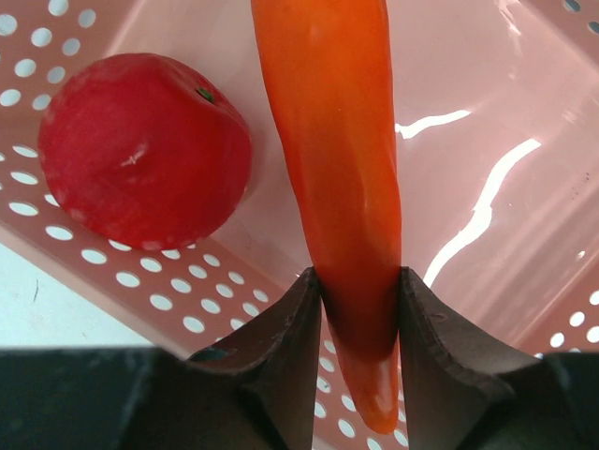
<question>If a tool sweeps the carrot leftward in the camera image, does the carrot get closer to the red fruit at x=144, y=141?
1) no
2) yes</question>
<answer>2</answer>
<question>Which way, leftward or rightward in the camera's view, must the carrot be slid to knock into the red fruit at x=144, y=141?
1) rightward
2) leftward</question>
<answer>2</answer>
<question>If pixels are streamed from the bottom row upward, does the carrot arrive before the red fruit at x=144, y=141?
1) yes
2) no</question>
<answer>2</answer>
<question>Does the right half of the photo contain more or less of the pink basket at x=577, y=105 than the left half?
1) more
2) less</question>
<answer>1</answer>
